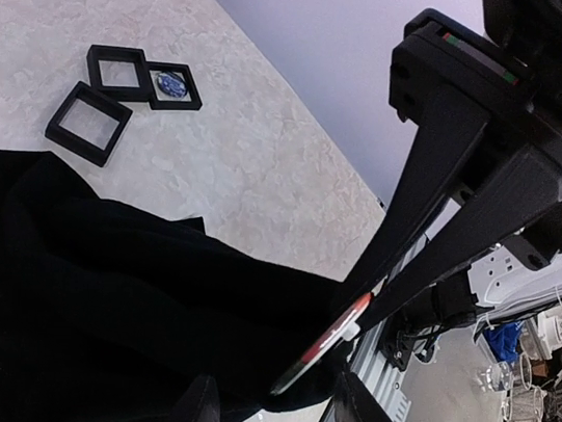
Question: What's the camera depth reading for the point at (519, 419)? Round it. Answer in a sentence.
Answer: The depth of the point at (519, 419) is 75 centimetres.

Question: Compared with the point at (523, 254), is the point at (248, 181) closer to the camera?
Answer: Nope

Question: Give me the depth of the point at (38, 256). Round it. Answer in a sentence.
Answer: The camera is separated from the point at (38, 256) by 21 centimetres.

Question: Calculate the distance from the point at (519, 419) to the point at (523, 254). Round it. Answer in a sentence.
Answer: distance from the point at (519, 419) to the point at (523, 254) is roughly 101 centimetres

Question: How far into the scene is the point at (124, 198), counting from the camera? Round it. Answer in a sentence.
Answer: Looking through the camera, the point at (124, 198) is about 33 centimetres away.

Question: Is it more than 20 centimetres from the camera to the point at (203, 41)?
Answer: Yep

